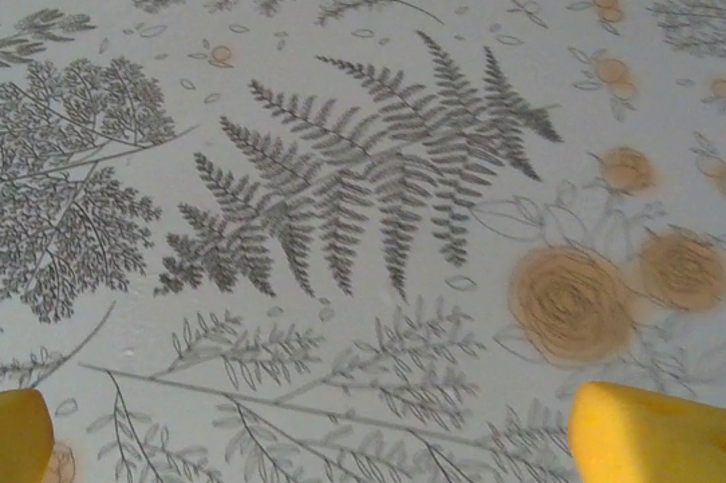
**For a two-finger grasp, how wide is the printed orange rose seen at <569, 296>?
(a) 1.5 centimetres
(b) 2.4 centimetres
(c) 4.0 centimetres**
(c) 4.0 centimetres

